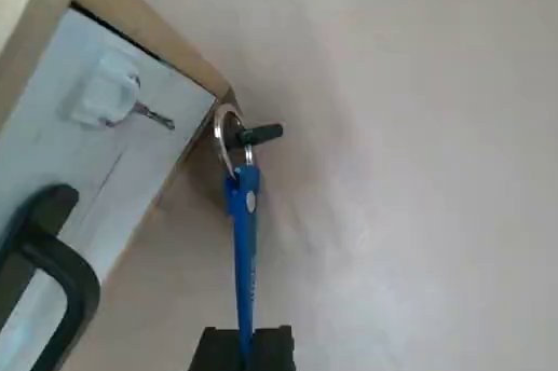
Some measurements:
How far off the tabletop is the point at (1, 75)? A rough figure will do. ~20 cm
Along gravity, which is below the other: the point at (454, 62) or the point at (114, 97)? the point at (454, 62)
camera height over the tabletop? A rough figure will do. ~29 cm
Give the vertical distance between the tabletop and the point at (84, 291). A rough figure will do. ~16 cm
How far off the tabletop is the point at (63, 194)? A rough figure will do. ~16 cm
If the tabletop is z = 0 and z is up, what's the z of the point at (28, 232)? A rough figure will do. ~16 cm
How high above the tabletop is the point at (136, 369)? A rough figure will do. ~0 cm
